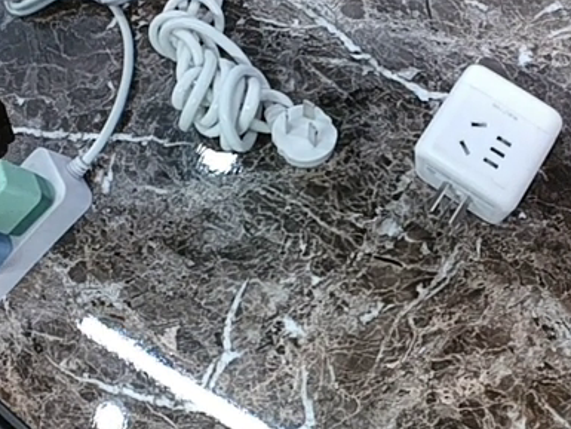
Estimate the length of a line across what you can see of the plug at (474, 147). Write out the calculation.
True size ≈ 5.6 cm
Endpoints: (432, 121), (530, 182)
Size in pixels = √((530 − 432)² + (182 − 121)²) = 115 px
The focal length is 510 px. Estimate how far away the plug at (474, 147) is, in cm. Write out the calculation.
Depth = focal length × true size ÷ size in pixels = 510 × 5.6 ÷ 115 = 24.8 cm
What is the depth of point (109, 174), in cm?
33.4
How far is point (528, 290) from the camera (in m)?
0.268
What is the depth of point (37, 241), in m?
0.320
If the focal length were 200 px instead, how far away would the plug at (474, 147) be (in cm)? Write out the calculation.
Depth = focal length × true size ÷ size in pixels = 200 × 5.6 ÷ 115 = 9.7 cm
